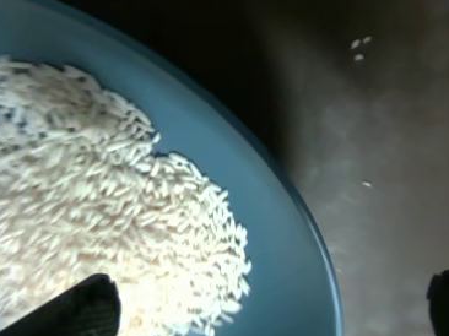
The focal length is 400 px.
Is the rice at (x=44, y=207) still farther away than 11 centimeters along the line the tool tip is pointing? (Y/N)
N

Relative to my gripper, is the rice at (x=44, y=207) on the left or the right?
Left

